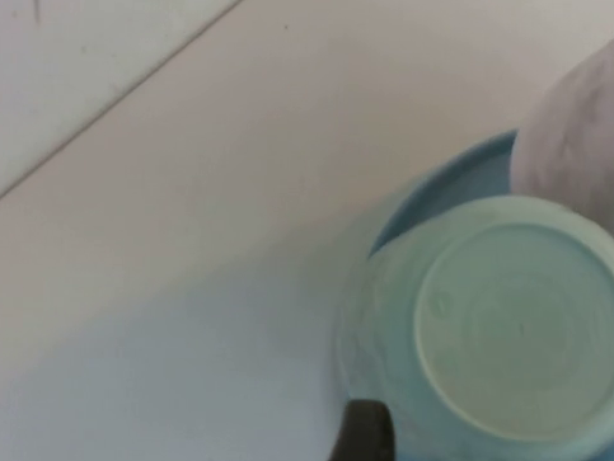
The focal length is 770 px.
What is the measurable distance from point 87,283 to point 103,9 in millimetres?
120

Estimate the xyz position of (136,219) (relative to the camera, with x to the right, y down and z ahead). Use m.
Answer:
(-0.079, -0.005, 0.357)

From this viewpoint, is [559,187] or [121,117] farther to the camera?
[121,117]

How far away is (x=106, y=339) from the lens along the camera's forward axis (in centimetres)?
34.5

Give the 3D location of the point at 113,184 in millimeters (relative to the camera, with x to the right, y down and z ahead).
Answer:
(-90, -21, 362)

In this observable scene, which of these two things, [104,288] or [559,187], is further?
[104,288]

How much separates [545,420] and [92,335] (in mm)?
242

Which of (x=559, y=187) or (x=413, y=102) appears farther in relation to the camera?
(x=413, y=102)

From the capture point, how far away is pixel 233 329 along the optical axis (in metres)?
0.342

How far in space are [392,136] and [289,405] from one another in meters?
0.131

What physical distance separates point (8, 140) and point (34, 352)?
9.8 centimetres

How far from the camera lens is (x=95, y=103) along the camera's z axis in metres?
0.371

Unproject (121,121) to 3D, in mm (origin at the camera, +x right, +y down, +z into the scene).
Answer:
(-87, -51, 368)

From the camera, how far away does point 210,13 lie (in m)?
0.378

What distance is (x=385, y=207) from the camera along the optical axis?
1.141ft

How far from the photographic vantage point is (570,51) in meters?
0.360

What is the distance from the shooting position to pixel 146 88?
0.371 metres

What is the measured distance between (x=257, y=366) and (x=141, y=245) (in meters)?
0.077

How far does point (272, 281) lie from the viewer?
1.132 feet

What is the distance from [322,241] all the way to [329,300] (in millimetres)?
27

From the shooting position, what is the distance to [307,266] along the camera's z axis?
0.345 m
